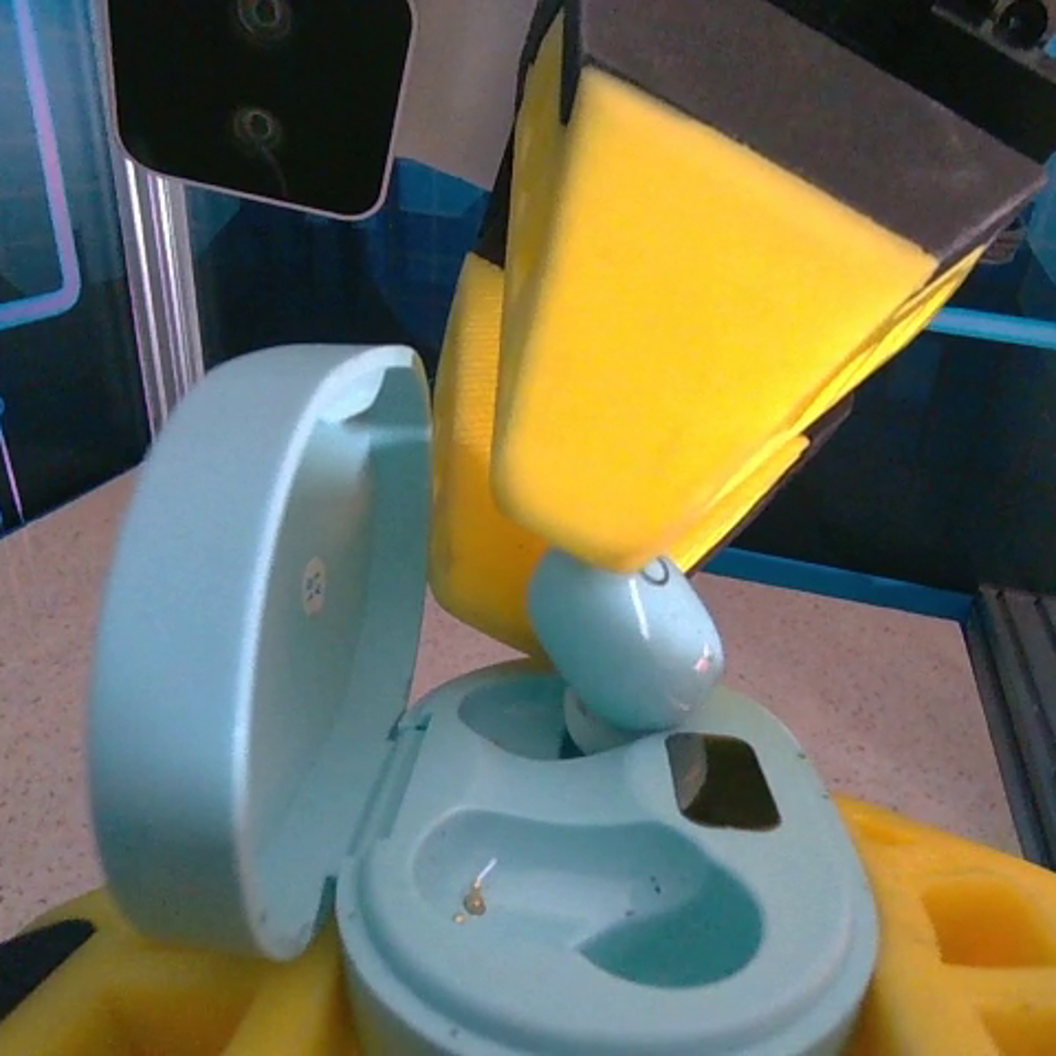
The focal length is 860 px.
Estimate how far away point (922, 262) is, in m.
0.070
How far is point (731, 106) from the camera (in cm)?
7.3
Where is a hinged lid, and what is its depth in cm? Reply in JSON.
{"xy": [218, 570], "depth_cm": 4.5}
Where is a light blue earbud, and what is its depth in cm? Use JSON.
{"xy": [632, 639], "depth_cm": 7.3}
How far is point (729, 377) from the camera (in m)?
0.070
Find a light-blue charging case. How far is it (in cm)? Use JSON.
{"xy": [531, 900], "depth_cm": 6.2}
